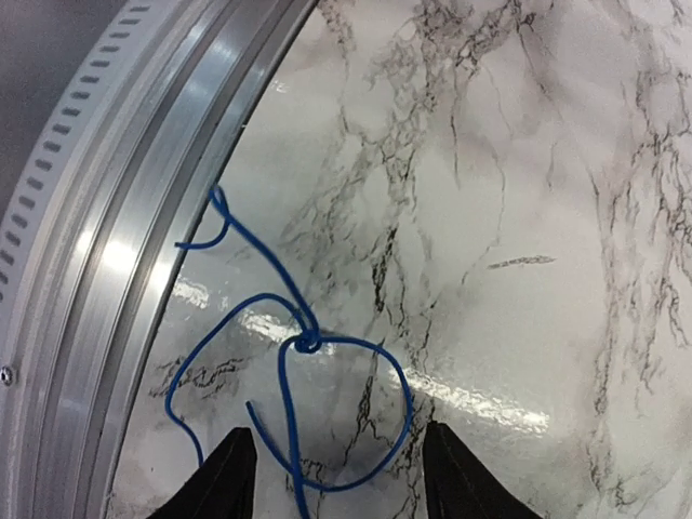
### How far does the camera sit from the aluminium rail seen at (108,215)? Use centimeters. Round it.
14 centimetres

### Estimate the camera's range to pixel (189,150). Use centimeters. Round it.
15 centimetres

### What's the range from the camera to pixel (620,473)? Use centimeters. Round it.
11 centimetres

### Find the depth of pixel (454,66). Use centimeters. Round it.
15 centimetres

